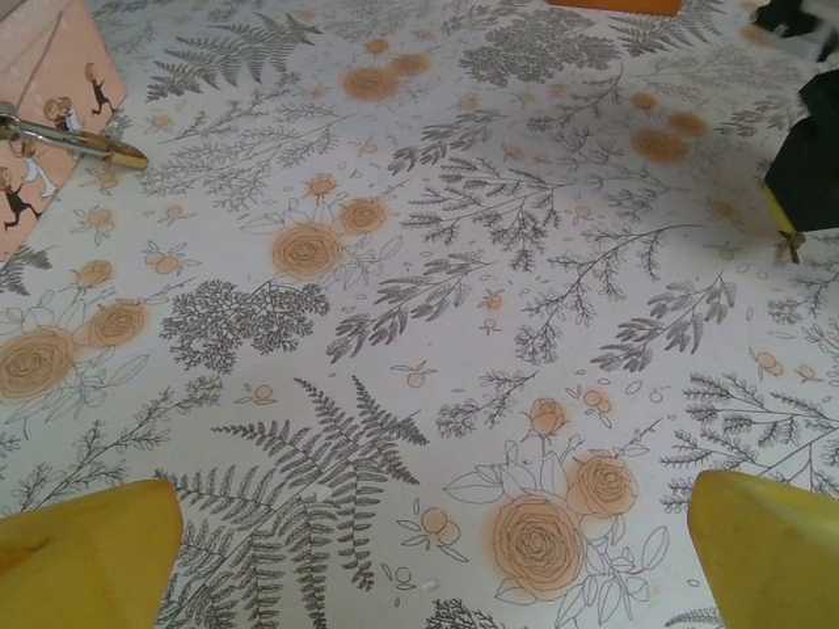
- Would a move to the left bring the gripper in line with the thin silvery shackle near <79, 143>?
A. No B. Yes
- B
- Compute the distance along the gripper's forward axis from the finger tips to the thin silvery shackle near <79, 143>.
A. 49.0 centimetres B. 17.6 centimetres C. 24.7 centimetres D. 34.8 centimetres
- C
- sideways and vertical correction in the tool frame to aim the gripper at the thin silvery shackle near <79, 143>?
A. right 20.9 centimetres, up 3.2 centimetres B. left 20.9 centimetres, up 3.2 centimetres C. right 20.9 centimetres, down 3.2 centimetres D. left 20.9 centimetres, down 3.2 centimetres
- B
